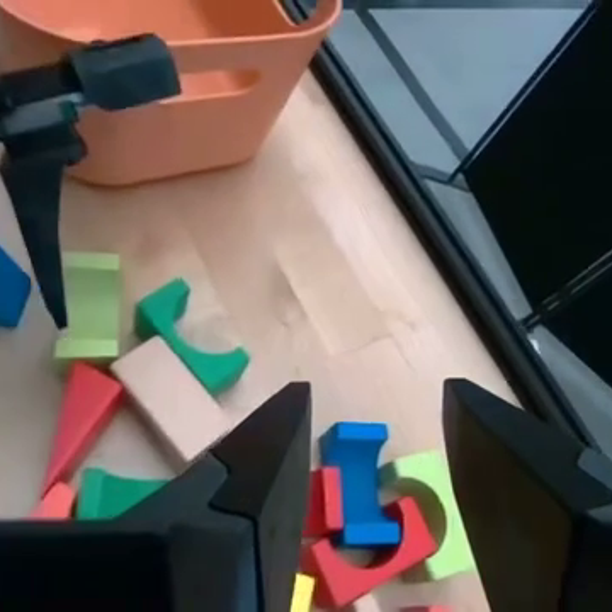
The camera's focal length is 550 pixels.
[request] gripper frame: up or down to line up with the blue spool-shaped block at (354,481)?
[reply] down
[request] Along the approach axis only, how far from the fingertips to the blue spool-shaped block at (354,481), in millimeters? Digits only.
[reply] 145
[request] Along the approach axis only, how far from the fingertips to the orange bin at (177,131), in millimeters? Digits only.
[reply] 241
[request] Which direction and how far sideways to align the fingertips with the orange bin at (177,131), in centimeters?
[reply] left 9.4
